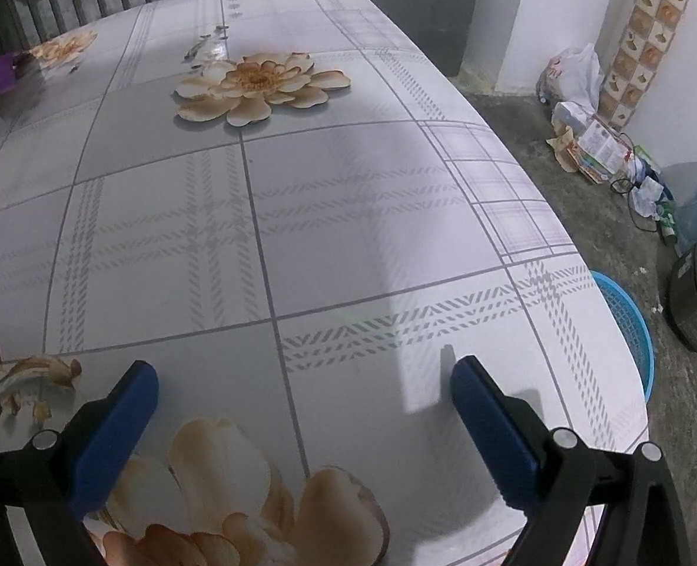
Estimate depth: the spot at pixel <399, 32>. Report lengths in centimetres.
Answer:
26.9 cm from the camera.
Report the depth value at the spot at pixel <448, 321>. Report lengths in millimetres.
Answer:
131 mm or so.
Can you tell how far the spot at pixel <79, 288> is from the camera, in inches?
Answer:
The depth is 4.8 in.
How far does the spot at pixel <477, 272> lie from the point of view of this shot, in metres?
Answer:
Roughly 0.144 m.
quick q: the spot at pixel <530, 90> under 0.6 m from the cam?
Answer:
nope
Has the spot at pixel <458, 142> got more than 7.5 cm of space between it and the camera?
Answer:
yep
